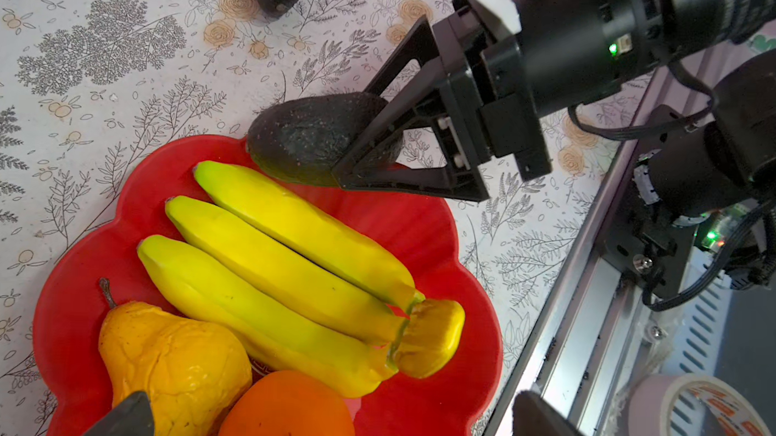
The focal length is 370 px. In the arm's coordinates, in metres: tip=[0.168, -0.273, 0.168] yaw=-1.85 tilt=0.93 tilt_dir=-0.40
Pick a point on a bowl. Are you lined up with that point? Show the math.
Bowl: pixel (412, 425)
Spot straight below the gripper: (312, 390)
Error right in the image ≈ 0.062 m
Error up in the image ≈ -0.019 m
Image right, in the arm's axes = (cos(yaw), sin(yaw)) = (cos(-1.85), sin(-1.85)) = (-0.276, -0.961)
Image up, in the arm's axes = (-sin(yaw), cos(yaw)) = (0.961, -0.276)
Move = error right × image right + error up × image up = 0.062 × (-0.276, -0.961) + (-0.019) × (0.961, -0.276) = (-0.035, -0.054) m
Target = tip + move = (0.168, -0.273) + (-0.035, -0.054) = (0.133, -0.327) m
Length of the move = √((-0.035)² + (-0.054)²) = 0.064 m
Lined up (within 0.02 m)? 0.064 ≥ 0.02, so no
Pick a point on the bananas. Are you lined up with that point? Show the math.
Bananas: pixel (280, 277)
Spot straight below the gripper: (312, 390)
Error right in the image ≈ -0.020 m
Error up in the image ≈ 0.056 m
Image right, in the arm's axes = (cos(yaw), sin(yaw)) = (cos(-1.85), sin(-1.85)) = (-0.276, -0.961)
Image up, in the arm's axes = (-sin(yaw), cos(yaw)) = (0.961, -0.276)
Move = error right × image right + error up × image up = -0.020 × (-0.276, -0.961) + 0.056 × (0.961, -0.276) = (0.059, 0.004) m
Target = tip + move = (0.168, -0.273) + (0.059, 0.004) = (0.227, -0.269) m
Length of the move = √(0.059² + 0.004²) = 0.059 m
Lined up (within 0.02 m)? 0.059 ≥ 0.02, so no
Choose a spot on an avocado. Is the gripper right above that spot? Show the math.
Avocado: pixel (302, 139)
Spot straight below the gripper: (312, 390)
Error right in the image ≈ -0.011 m
Error up in the image ≈ 0.119 m
Image right, in the arm's axes = (cos(yaw), sin(yaw)) = (cos(-1.85), sin(-1.85)) = (-0.276, -0.961)
Image up, in the arm's axes = (-sin(yaw), cos(yaw)) = (0.961, -0.276)
Move = error right × image right + error up × image up = -0.011 × (-0.276, -0.961) + 0.119 × (0.961, -0.276) = (0.117, -0.022) m
Target = tip + move = (0.168, -0.273) + (0.117, -0.022) = (0.285, -0.295) m
Length of the move = √(0.117² + (-0.022)²) = 0.119 m
Lined up (within 0.02 m)? 0.119 ≥ 0.02, so no
